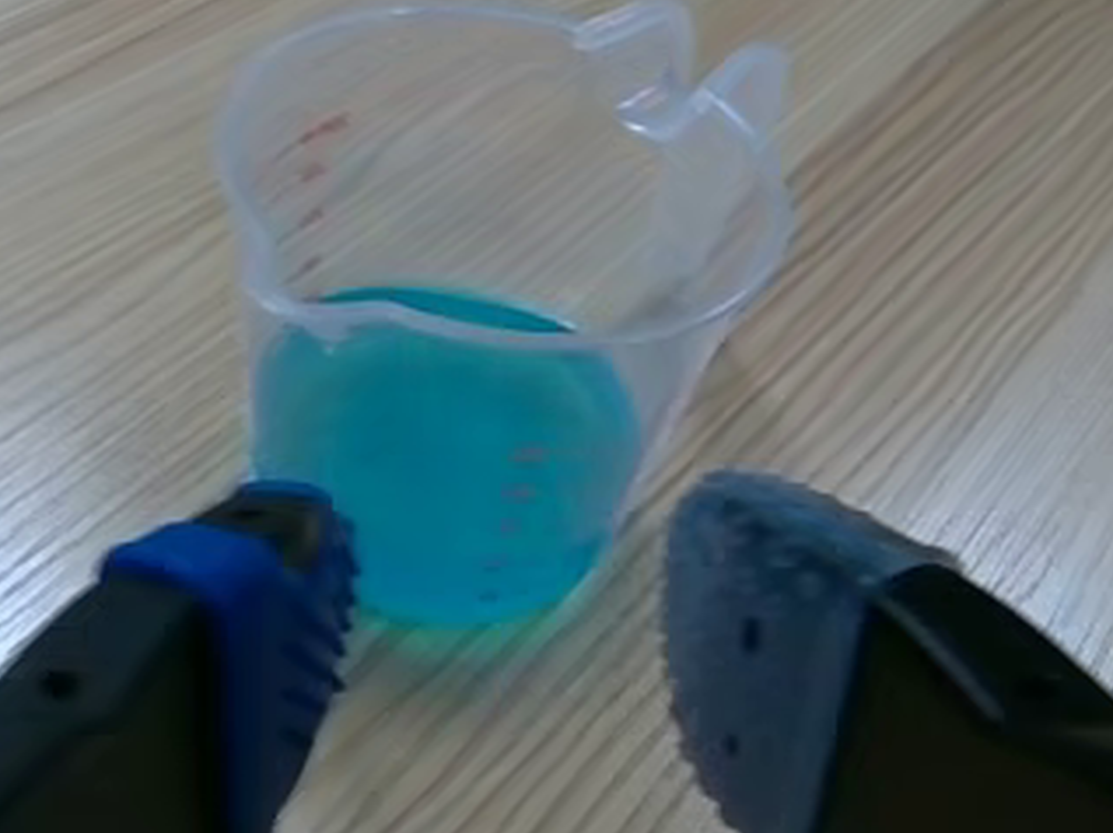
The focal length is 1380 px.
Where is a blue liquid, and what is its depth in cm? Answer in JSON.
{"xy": [477, 463], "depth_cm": 22.9}
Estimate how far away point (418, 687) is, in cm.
25.5
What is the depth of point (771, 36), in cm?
43.1
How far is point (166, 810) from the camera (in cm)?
10.9
